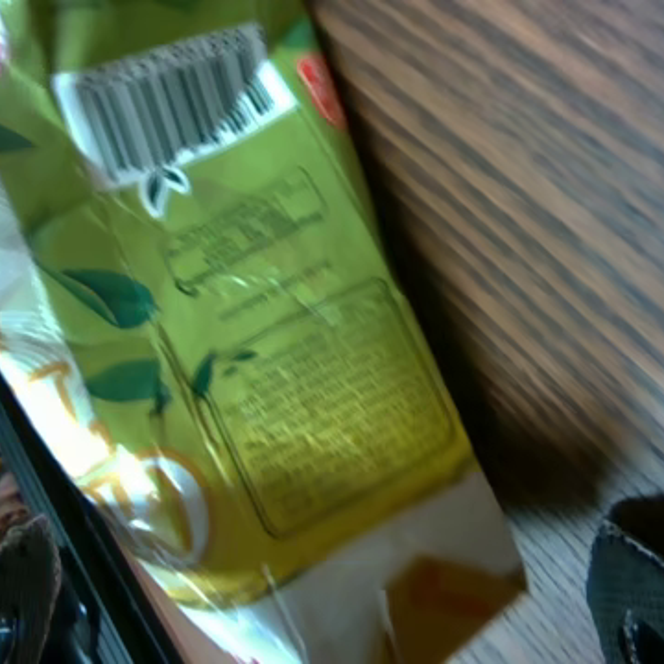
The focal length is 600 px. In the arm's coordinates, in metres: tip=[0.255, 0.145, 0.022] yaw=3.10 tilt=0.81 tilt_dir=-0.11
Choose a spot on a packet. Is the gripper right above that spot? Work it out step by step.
Packet: pixel (235, 316)
Spot straight below the gripper: (319, 549)
Gap right in the image ≈ -0.016 m
Gap up in the image ≈ 0.035 m
Image right, in the arm's axes = (cos(yaw), sin(yaw)) = (cos(3.10), sin(3.10)) = (-0.999, 0.042)
Image up, in the arm's axes = (-sin(yaw), cos(yaw)) = (-0.042, -0.999)
Move = gap right * image right + gap up * image up = -0.016 * (-0.999, 0.042) + 0.035 * (-0.042, -0.999) = (0.015, -0.036) m
Goal = tip + move = (0.255, 0.145) + (0.015, -0.036) = (0.270, 0.109) m
Length of the move = sqrt(0.015^2 + (-0.036)^2) = 0.039 m
Lined up (within 0.02 m)? 0.039 >= 0.02, so no
